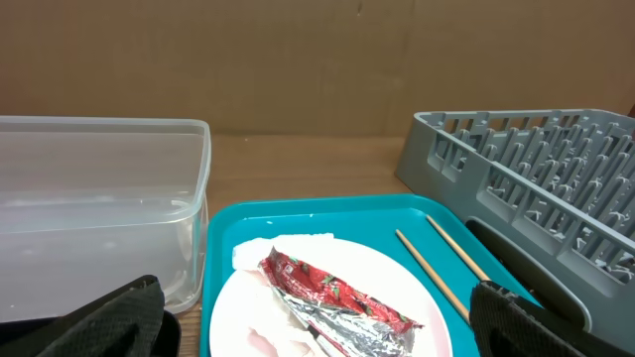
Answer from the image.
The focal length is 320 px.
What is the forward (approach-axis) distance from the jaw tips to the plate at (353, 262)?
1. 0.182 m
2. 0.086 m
1.
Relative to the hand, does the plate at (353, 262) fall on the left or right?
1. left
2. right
2.
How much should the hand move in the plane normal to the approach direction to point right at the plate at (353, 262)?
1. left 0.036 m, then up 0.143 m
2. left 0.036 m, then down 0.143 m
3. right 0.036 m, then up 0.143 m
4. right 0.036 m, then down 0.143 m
4.
